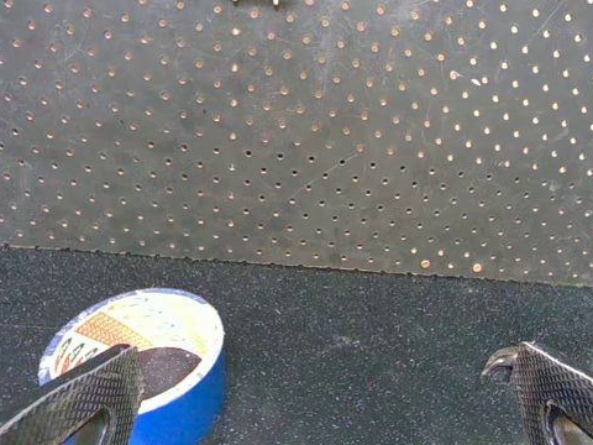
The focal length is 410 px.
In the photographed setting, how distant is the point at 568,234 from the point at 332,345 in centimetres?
23.8

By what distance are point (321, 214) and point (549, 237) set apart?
0.207 m

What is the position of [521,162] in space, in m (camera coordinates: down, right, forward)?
(-0.049, 0.185, 0.317)

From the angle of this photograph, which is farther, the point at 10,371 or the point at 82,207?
the point at 82,207

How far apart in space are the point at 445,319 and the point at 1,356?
31.3cm

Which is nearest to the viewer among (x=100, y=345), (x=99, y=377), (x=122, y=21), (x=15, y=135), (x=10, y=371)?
(x=99, y=377)

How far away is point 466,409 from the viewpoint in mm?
250

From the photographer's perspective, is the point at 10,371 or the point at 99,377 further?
the point at 10,371

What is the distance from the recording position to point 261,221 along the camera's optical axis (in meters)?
0.352

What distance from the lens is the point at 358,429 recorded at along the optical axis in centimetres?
23.7

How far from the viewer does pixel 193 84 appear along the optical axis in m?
0.305

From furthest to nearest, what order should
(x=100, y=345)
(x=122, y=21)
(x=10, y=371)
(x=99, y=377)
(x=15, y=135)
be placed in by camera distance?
(x=15, y=135) → (x=122, y=21) → (x=10, y=371) → (x=100, y=345) → (x=99, y=377)

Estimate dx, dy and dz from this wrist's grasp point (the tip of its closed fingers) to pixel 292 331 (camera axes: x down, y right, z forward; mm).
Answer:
(50, -11, 204)

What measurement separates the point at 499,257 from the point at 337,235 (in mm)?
152

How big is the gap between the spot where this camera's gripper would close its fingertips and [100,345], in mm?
191

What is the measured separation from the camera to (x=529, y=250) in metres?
0.352

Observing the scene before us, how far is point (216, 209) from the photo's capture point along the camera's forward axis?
1.147 ft

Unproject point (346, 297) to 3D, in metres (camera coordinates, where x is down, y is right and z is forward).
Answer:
(0.063, 0.043, 0.340)

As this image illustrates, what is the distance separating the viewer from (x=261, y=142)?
32.1cm

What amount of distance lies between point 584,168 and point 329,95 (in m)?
0.221

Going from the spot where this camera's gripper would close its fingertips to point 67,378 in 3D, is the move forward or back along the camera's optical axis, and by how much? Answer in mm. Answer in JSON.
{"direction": "back", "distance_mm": 20}

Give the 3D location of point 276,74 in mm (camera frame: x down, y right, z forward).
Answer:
(-108, -14, 298)

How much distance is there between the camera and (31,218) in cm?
36.1

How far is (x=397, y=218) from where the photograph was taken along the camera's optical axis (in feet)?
1.128

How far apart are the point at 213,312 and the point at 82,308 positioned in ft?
0.441

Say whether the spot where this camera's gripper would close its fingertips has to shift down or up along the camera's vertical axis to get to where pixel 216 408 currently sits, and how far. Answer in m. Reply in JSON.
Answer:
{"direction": "down", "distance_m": 0.077}

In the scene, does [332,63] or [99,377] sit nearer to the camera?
[99,377]
